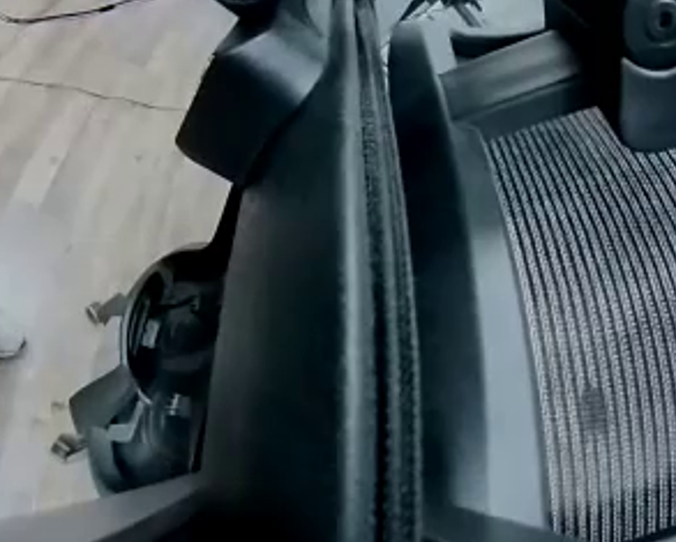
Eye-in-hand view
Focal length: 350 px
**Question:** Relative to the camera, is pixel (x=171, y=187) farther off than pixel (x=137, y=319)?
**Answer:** yep

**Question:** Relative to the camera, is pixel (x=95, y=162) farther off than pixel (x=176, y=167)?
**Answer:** nope

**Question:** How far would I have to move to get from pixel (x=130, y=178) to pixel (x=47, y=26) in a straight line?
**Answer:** 32.2 inches

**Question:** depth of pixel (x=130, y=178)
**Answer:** 40.7 inches

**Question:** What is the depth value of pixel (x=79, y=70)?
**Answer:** 39.6 inches

